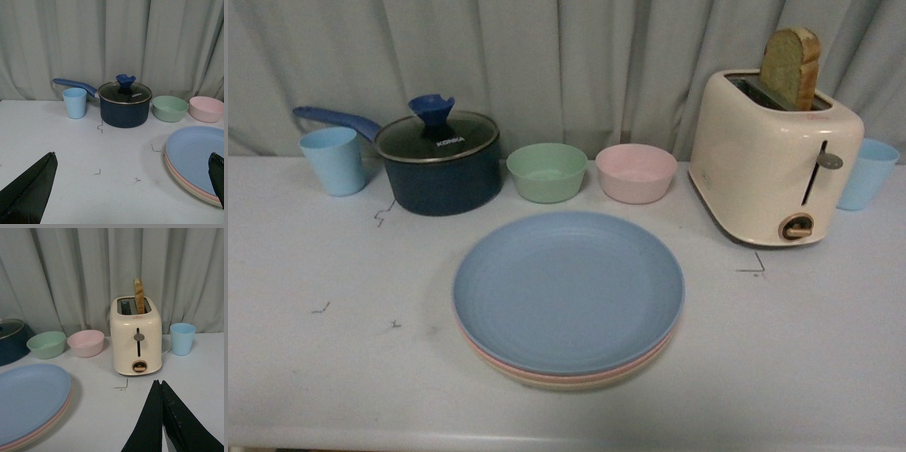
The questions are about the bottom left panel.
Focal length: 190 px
[request] Give me the width of the sky-blue cup at <182, 338>, please.
[reply] 6.3 cm.
[request] Distance between the toaster at <137, 336> and the sky-blue cup at <182, 338> please
[reply] 17.1 cm.
[request] checking depth order, the sky-blue cup at <182, 338> or the toaster at <137, 336> nearer the camera?
[reply] The toaster.
